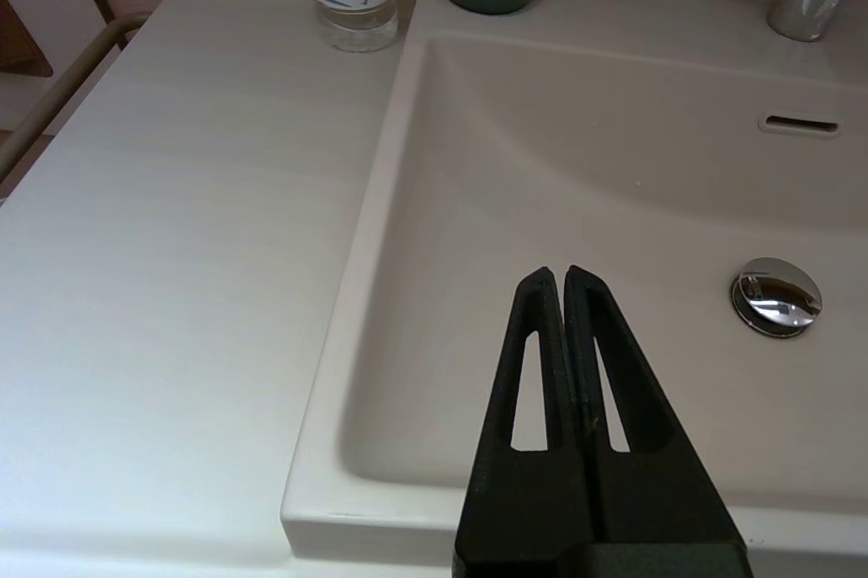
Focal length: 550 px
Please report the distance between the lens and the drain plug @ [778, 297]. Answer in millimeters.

~397 millimeters

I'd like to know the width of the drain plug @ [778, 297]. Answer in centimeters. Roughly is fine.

~6 centimeters

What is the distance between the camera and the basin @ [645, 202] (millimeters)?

~437 millimeters

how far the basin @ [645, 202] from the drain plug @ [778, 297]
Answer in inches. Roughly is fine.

~5 inches

